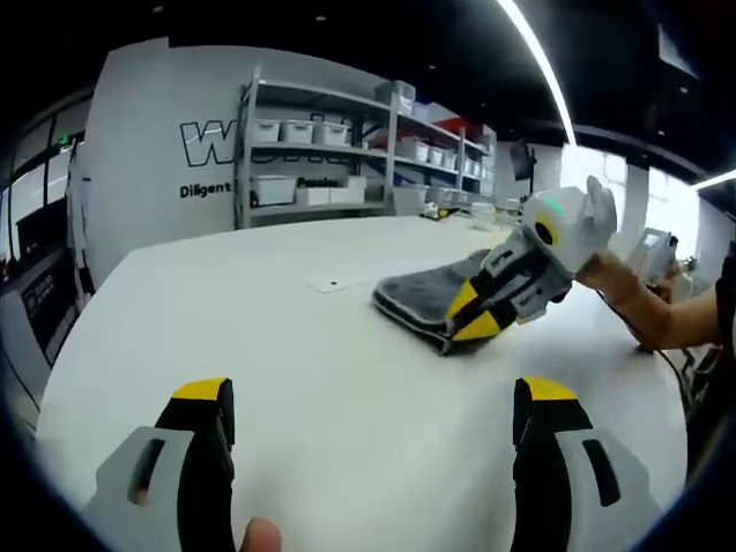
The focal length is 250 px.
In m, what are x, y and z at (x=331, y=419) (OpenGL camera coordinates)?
(-0.028, -0.107, -0.159)

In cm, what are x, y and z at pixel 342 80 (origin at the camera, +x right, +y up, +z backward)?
(-33.8, 250.8, -238.8)

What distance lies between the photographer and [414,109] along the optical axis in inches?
101.40

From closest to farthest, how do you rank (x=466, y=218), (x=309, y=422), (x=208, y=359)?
1. (x=309, y=422)
2. (x=208, y=359)
3. (x=466, y=218)

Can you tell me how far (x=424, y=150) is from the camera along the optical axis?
287.5 centimetres

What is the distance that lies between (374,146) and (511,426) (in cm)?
344.8

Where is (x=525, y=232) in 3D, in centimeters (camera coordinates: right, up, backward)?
(15.9, 4.4, -20.8)

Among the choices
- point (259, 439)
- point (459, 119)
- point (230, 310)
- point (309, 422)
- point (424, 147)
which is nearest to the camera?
point (259, 439)

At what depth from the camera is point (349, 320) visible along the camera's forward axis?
0.296 meters

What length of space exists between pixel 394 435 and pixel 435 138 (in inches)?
166.89

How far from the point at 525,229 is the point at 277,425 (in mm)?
274

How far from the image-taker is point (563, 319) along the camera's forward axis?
30.2 centimetres

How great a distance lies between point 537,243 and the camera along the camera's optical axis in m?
0.190

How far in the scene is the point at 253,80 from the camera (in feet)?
4.354

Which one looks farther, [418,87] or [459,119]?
[459,119]

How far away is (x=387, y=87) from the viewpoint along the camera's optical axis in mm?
2347

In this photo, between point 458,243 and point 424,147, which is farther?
point 424,147

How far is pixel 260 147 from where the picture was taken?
5.435 ft

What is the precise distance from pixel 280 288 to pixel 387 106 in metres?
2.658

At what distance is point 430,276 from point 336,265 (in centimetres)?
20.2

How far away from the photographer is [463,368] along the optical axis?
216 mm

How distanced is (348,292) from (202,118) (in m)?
2.540

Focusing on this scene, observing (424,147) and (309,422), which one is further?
(424,147)
